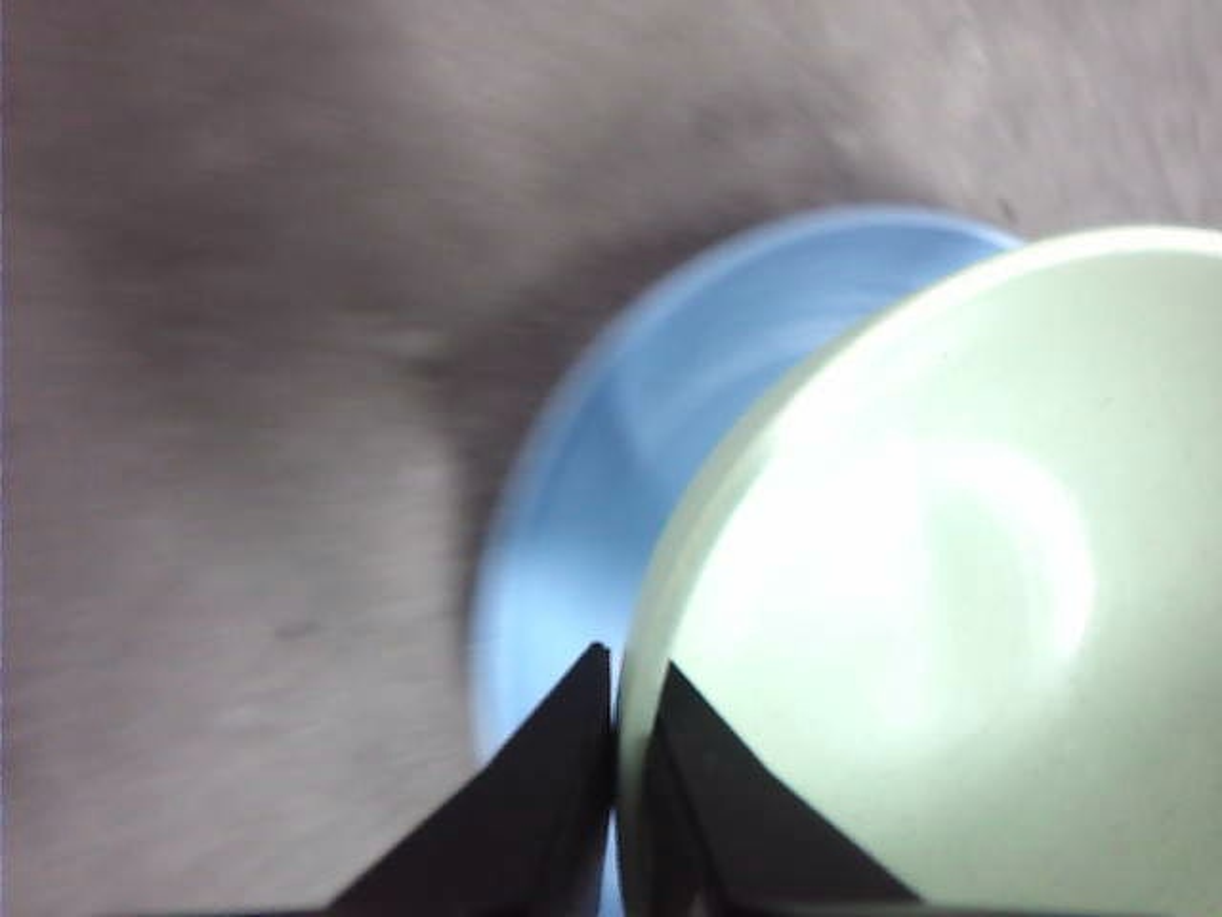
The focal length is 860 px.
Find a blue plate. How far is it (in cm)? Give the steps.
Location: (663, 383)
Endpoints: (472, 647), (885, 207)
Span in pixels = √((885 − 472)² + (647 − 207)²) = 603 px
True span ≈ 14.5 cm
Distance from the camera = focal length × true span / span in pixels = 860 × 14.5 / 603 = 20.7 cm
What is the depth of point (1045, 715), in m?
0.17
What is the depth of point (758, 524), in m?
0.14
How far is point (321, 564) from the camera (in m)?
0.20
